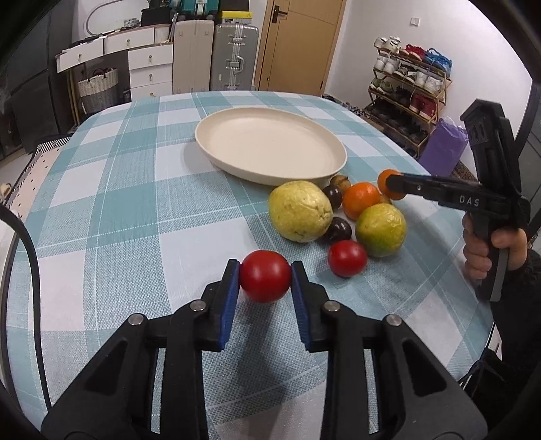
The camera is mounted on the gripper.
Would carrying the red tomato at x=265, y=276 to the small brown fruit at x=340, y=182 move it farther from the camera or closer to the camera?
a: closer
b: farther
b
If the robot picked up the small brown fruit at x=340, y=182 and set it down at the big yellow guava at x=300, y=211, would the object move farther from the camera or closer to the camera?
a: closer
b: farther
a
how far and which way, in camera directions (left/right, up/down, forward/back), is the orange at x=361, y=200 from the red tomato at x=265, y=276?
a: left by 11 cm, down by 5 cm and forward by 10 cm
b: right by 11 cm, up by 5 cm and forward by 10 cm
c: left by 11 cm, up by 5 cm and forward by 10 cm
d: right by 11 cm, down by 5 cm and forward by 10 cm
b
Given that the green-yellow guava at x=380, y=229 won't move, must the red tomato at x=265, y=276 go left or right to reach it?
a: right
b: left
a
Looking at the gripper camera image, is the big yellow guava at x=300, y=211 narrower than 13 cm?
a: No
b: Yes
b
the move from the green-yellow guava at x=380, y=229 to the big yellow guava at x=300, y=211 in camera left/right, up/down, forward/back?
a: left by 9 cm, up by 2 cm and back by 2 cm
b: right by 9 cm, up by 2 cm and back by 2 cm
a
With the red tomato at x=265, y=276 as the fixed target, is the small brown fruit at x=340, y=182 moved down or up in the image?
a: up
b: down
b
